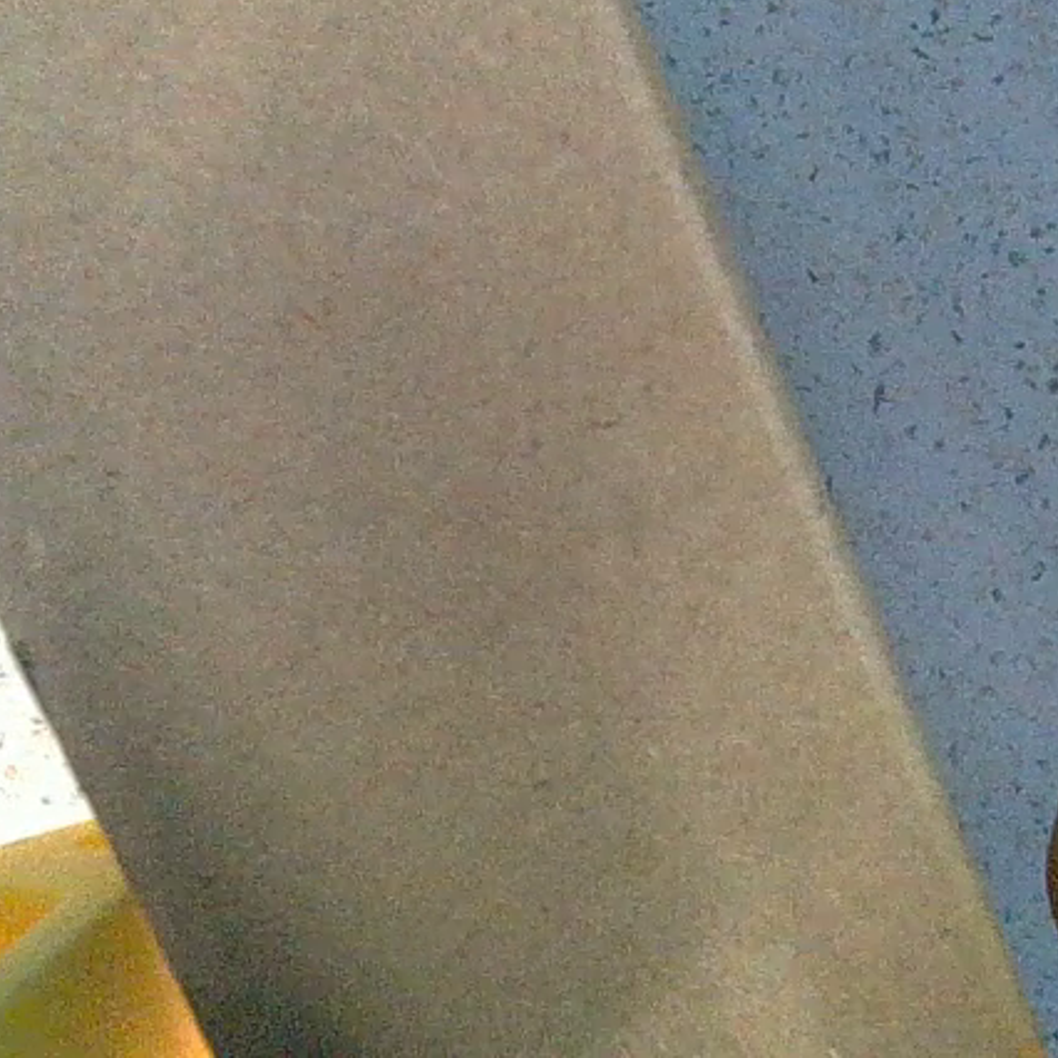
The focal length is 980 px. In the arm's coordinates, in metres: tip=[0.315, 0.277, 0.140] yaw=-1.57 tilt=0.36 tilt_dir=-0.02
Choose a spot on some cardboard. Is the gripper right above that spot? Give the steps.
Cardboard: pixel (334, 388)
Spot straight below the gripper: (659, 833)
Gap right in the image ≈ -0.018 m
Gap up in the image ≈ 0.043 m
Image right, in the arm's axes = (cos(yaw), sin(yaw)) = (cos(-1.57), sin(-1.57)) = (0.001, -1.000)
Image up, in the arm's axes = (-sin(yaw), cos(yaw)) = (1.000, 0.001)
Move = gap right × image right + gap up × image up = -0.018 × (0.001, -1.000) + 0.043 × (1.000, 0.001) = (0.043, 0.018) m
Target = tip + move = (0.315, 0.277) + (0.043, 0.018) = (0.358, 0.295) m
Distance to move = √(0.043² + 0.018²) = 0.047 m
Lined up (within 0.02 m)? 0.047 ≥ 0.02, so no
